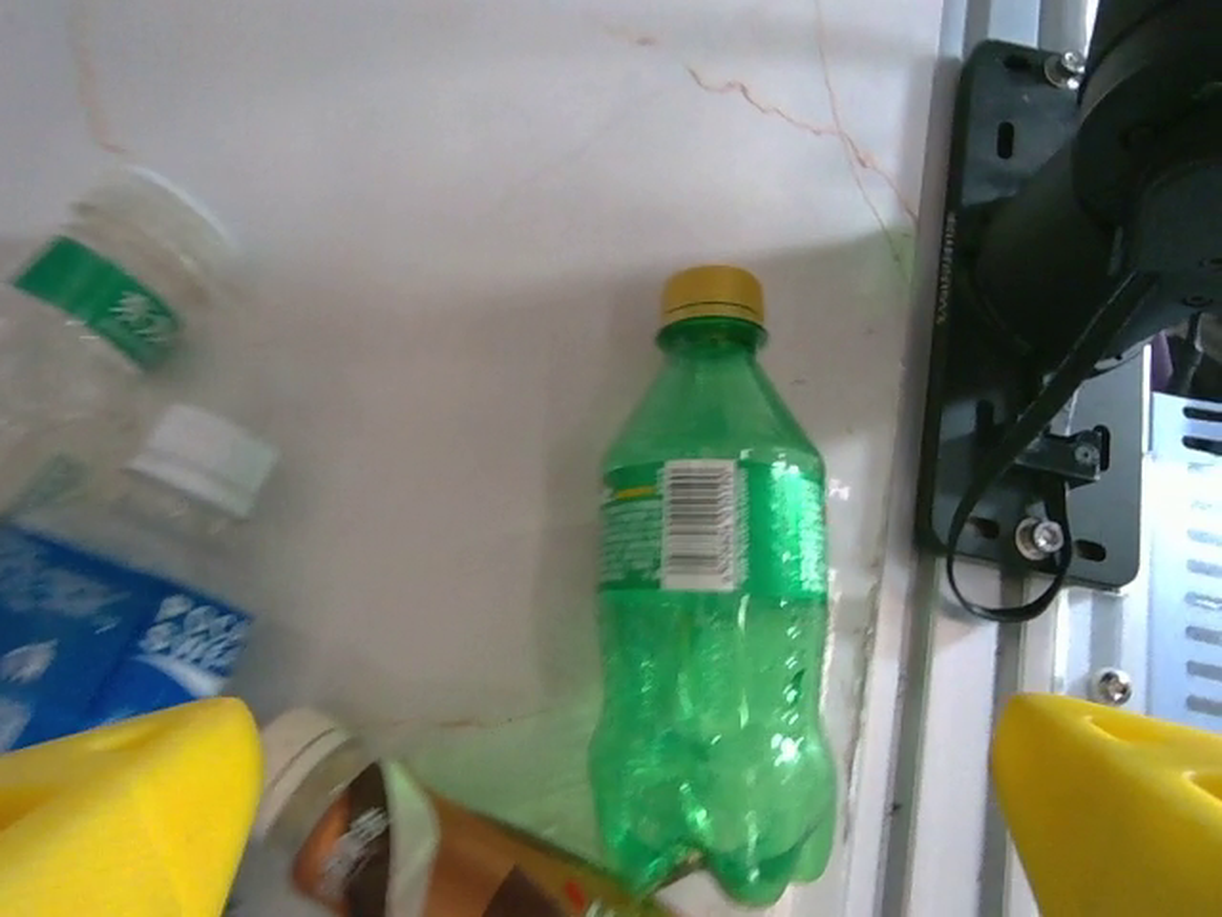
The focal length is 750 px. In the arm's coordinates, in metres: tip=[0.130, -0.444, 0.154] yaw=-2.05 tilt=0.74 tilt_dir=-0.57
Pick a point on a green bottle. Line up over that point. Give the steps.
Green bottle: at (711, 755)
Going straight down, the gripper lands at: (594, 709)
Error right in the image ≈ 0.025 m
Error up in the image ≈ -0.009 m
Image right, in the arm's axes = (cos(yaw), sin(yaw)) = (cos(-2.05), sin(-2.05)) = (-0.461, -0.887)
Image up, in the arm's axes = (-sin(yaw), cos(yaw)) = (0.887, -0.461)
Move = error right × image right + error up × image up = 0.025 × (-0.461, -0.887) + (-0.009) × (0.887, -0.461) = (-0.020, -0.018) m
Target = tip + move = (0.130, -0.444) + (-0.020, -0.018) = (0.110, -0.462) m
Length of the move = √((-0.020)² + (-0.018)²) = 0.027 m
Lined up before the move (within 0.02 m)? 0.027 ≥ 0.02, so no
